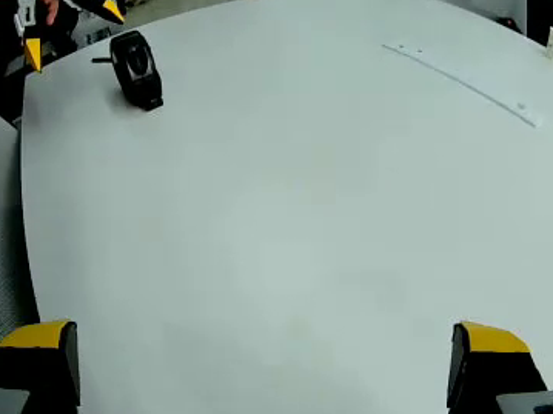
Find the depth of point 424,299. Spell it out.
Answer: twenty centimetres
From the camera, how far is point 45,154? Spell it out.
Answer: thirty-one centimetres
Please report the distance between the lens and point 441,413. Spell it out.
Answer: fifteen centimetres
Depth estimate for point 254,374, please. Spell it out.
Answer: seventeen centimetres
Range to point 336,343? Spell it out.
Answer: nineteen centimetres
